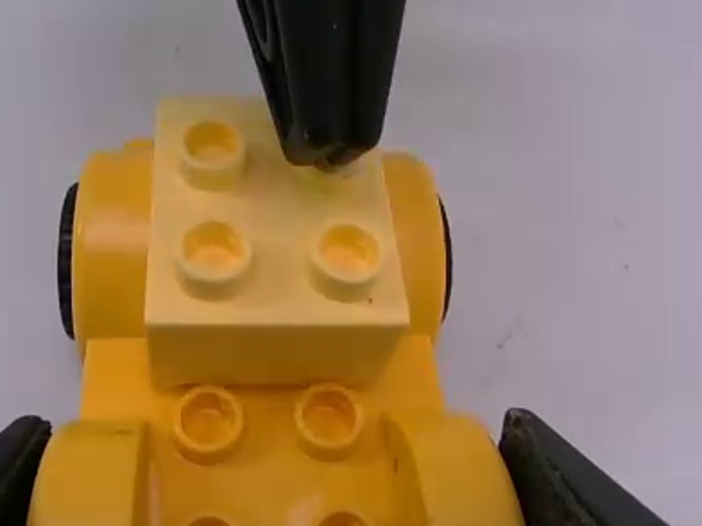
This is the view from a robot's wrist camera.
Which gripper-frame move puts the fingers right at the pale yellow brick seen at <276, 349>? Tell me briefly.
Roughly 0.000 m right, 0.016 m up and 0.003 m forward.
